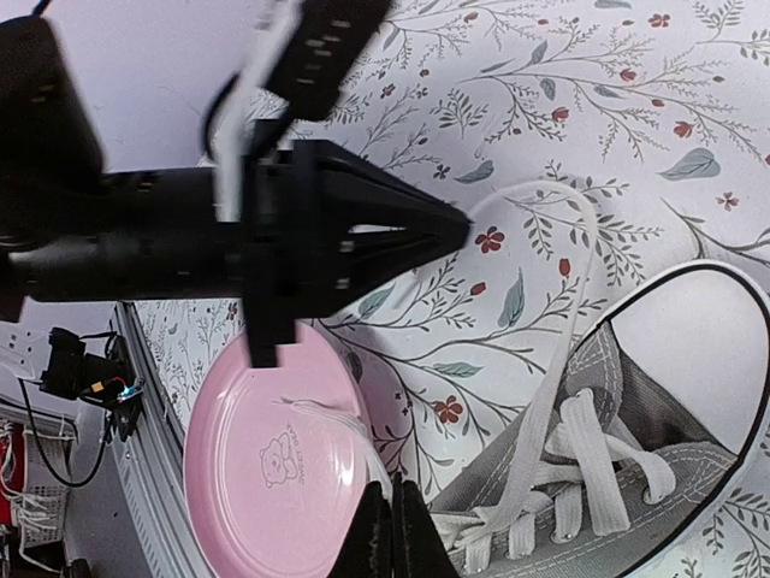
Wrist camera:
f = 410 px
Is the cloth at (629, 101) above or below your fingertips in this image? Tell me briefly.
The cloth at (629, 101) appears above the fingertips in the image.
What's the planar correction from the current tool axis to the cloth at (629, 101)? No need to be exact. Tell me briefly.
14cm to the right and 10cm up should do it.
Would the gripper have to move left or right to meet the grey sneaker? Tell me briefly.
Right!
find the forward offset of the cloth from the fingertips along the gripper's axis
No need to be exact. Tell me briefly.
16cm.
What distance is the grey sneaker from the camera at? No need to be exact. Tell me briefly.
About 10cm from the camera.
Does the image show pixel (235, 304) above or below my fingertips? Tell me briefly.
In the image, pixel (235, 304) is above the fingertips.
